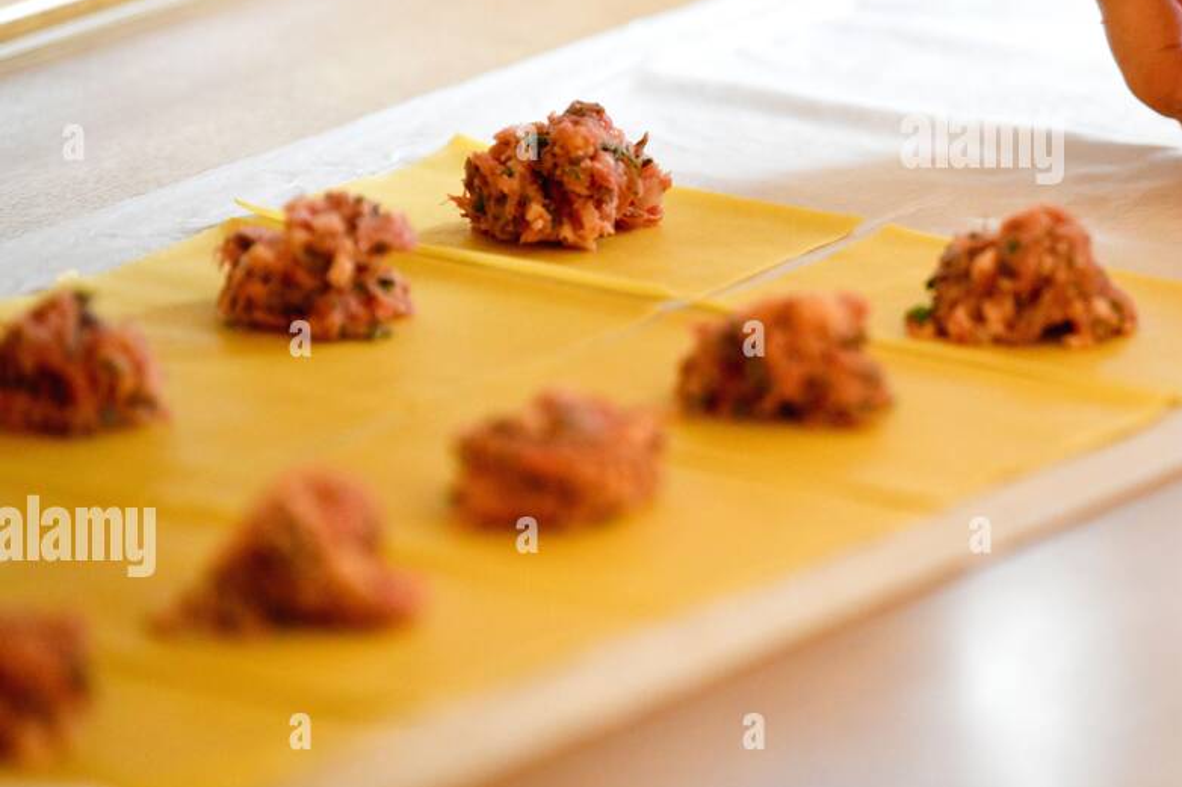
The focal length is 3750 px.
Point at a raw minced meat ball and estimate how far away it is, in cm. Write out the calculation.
Position in the image: (301, 565)
Edge pixels: (159, 618), (380, 544)
Span in pixels = sqrt((380 - 159)^2 + (618 - 544)^2) = 233 px
Real span: about 3.9 cm
Depth = focal length * real span / span in pixels = 3750 * 3.9 / 233 = 62.8 cm
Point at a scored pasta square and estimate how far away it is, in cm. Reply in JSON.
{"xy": [1134, 361], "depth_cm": 73.0}
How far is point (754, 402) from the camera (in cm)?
70.0
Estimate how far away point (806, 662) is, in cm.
63.2
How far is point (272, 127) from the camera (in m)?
0.907
